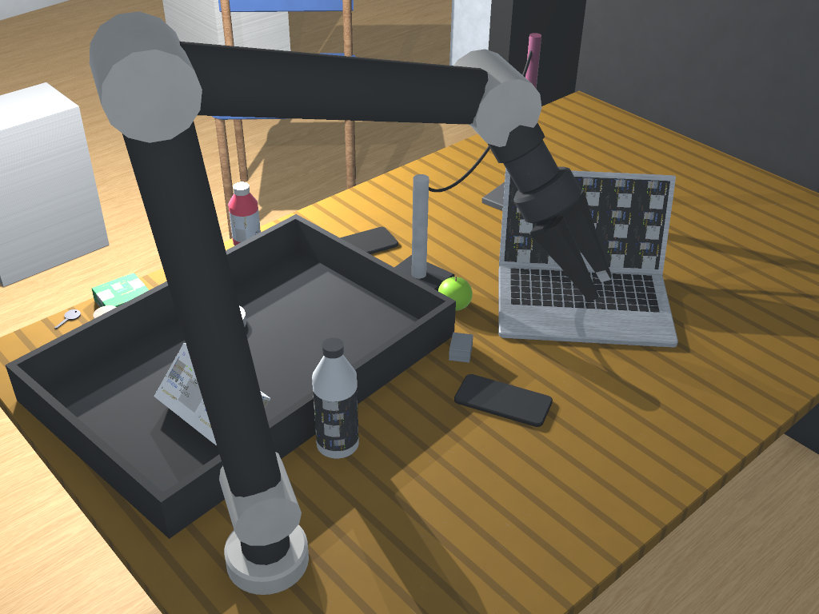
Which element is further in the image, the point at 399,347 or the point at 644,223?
the point at 644,223

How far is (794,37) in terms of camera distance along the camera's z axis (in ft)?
6.364

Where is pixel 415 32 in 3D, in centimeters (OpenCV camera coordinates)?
(2.8, -129.0, 444.5)

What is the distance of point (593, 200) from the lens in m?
1.733

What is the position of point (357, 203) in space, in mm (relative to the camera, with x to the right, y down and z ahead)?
(-108, -217, 1984)

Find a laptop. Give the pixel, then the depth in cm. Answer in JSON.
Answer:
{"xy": [629, 255], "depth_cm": 176.5}

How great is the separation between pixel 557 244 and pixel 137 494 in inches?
26.15

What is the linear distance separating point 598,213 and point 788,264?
40.2cm

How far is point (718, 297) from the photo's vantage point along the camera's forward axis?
1.740 m

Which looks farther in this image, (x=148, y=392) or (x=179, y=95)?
(x=148, y=392)

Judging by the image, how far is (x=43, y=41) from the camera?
430.3 cm

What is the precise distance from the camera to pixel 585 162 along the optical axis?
213.4 centimetres

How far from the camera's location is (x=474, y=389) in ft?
4.992

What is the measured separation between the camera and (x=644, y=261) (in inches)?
69.57

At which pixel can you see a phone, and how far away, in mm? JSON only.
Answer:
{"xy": [504, 400], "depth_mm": 1503}

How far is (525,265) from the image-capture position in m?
1.786

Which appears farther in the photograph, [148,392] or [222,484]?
[148,392]

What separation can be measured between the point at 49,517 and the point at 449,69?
158.4 cm

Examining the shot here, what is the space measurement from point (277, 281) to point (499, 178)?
1.944 ft
